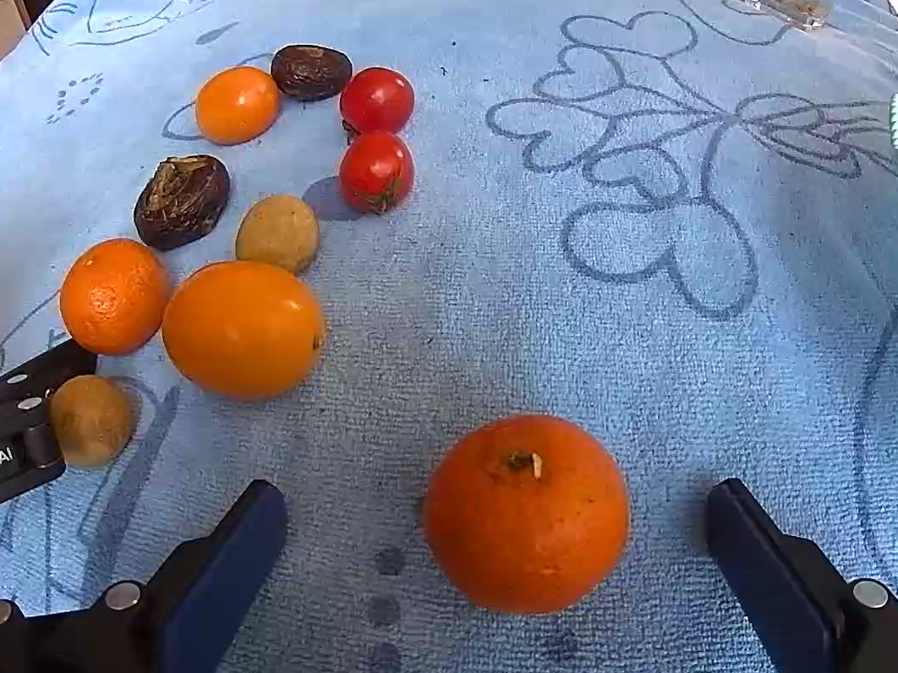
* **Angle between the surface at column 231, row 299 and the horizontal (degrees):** 12
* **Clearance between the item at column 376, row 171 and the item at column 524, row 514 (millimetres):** 91
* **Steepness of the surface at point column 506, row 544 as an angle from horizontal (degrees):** 28
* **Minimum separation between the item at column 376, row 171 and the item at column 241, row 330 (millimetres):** 46
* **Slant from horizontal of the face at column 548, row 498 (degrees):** 8
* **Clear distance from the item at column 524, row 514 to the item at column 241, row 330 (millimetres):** 46
